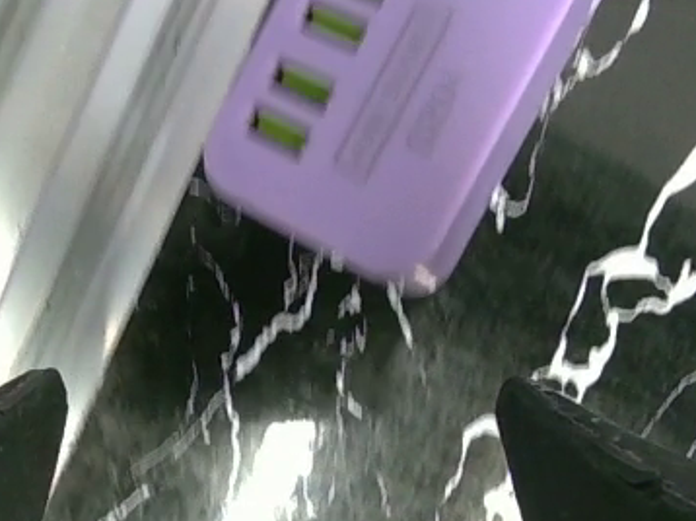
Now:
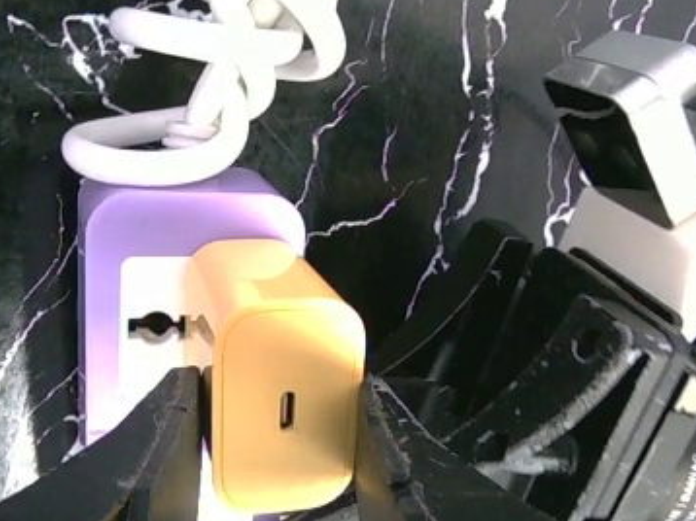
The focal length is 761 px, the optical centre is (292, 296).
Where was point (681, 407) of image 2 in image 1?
out of view
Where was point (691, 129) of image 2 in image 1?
out of view
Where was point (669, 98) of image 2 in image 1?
out of view
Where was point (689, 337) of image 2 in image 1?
out of view
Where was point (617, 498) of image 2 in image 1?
out of view
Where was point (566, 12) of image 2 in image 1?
out of view
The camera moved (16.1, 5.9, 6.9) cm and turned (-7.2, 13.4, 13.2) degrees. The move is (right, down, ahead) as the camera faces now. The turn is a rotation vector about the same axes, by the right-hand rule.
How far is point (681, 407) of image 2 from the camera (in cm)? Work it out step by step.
In image 1: out of view, so can't triangulate
Estimated depth ≈ 17.3 cm
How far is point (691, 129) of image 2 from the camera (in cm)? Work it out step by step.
In image 1: out of view, so can't triangulate
Estimated depth ≈ 17.5 cm
